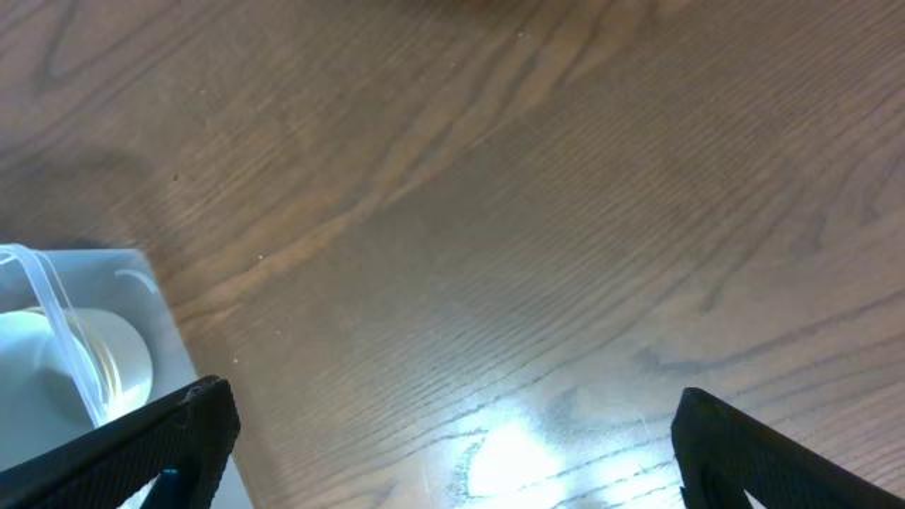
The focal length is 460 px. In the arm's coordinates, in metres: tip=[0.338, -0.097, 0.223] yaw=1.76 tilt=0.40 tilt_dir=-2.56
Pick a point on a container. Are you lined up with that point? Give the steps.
Container: at (92, 348)
Where the gripper would land: (501, 281)
Gap right in the image: about -0.243 m
Gap up in the image: about -0.036 m
Image right, in the arm's axes = (cos(yaw), sin(yaw)) = (cos(1.76), sin(1.76)) = (-0.188, 0.982)
Image up, in the arm's axes = (-sin(yaw), cos(yaw)) = (-0.982, -0.188)
Move = gap right * image right + gap up * image up = -0.243 * (-0.188, 0.982) + (-0.036) * (-0.982, -0.188) = (0.081, -0.232) m
New position = tip + move = (0.338, -0.097) + (0.081, -0.232) = (0.419, -0.329) m
Length of the move = sqrt(0.081^2 + (-0.232)^2) = 0.246 m
Lined up (within 0.02 m)? 0.246 >= 0.02, so no
